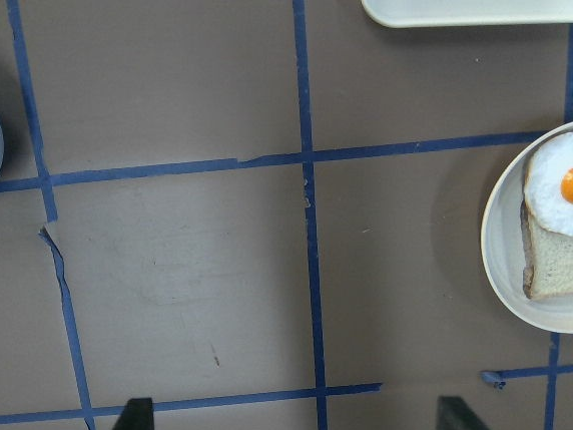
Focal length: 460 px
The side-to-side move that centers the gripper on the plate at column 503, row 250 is 22.0 centimeters to the right.
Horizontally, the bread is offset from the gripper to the right.
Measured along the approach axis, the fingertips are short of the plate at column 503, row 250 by 27.7 centimeters.
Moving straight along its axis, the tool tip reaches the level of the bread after 26.9 centimeters.
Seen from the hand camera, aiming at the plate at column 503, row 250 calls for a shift up.
